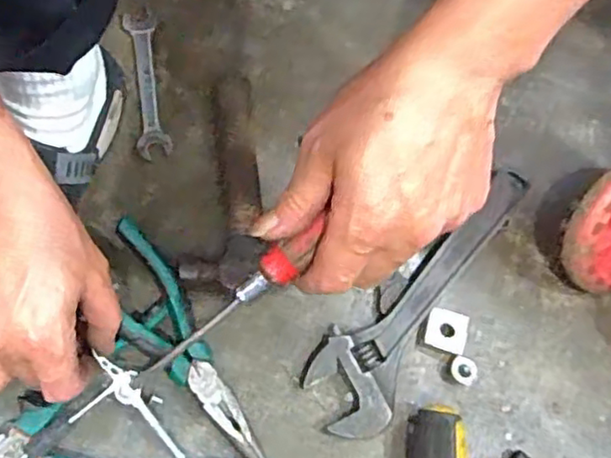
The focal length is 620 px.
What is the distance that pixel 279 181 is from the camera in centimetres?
50.0

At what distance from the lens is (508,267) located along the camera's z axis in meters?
0.518

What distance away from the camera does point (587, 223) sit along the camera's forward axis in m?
0.475

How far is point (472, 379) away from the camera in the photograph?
47.1 cm

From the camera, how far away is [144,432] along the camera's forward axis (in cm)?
40.5

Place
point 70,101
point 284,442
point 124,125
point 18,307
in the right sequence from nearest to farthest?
point 18,307, point 70,101, point 284,442, point 124,125

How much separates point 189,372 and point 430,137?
211mm

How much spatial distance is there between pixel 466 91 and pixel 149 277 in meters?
0.248

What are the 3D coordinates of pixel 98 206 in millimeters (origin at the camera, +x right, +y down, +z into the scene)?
(-157, -17, 451)

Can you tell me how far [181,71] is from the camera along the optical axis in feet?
1.679

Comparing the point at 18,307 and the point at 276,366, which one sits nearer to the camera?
the point at 18,307

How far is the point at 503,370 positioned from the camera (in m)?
0.487

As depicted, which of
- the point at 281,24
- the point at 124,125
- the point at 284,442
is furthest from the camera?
the point at 281,24

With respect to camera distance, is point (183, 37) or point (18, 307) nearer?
point (18, 307)

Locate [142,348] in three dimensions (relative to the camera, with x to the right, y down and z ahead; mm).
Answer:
(-106, 77, 394)

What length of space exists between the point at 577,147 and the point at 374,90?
1.062 ft

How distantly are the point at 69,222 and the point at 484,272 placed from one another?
31.8 cm

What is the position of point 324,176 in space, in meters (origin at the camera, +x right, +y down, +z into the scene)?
(0.007, -0.027, 0.330)

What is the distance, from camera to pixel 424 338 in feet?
1.566

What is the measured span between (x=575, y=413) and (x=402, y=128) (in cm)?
28.4

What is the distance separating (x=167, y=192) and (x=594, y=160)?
352mm

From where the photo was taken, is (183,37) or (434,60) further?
(183,37)

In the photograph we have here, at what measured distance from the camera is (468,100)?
0.313 metres
